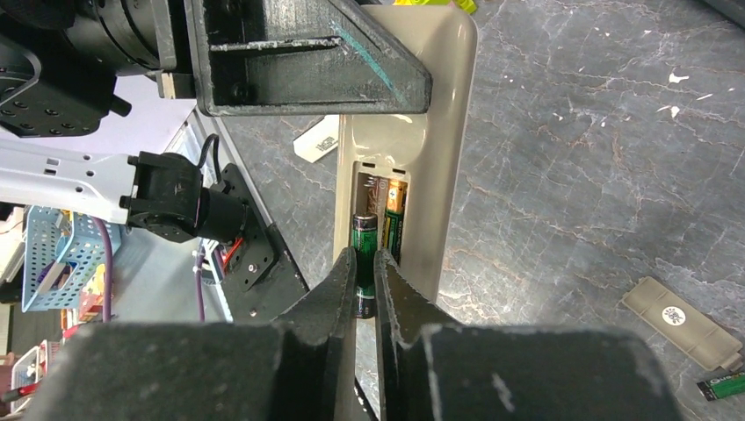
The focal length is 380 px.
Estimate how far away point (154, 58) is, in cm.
17.9
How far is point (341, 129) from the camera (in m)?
0.149
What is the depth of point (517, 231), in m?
0.302
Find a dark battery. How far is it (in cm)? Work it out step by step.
Pixel: (363, 219)
Opposite edges: (365, 213), (365, 318)
Apparent span = 318 - 213 = 105 px
Actual span ≈ 4.0 cm
Distance from the camera = focal length · actual span / apparent span = 380 · 4.0 / 105 = 14.5 cm
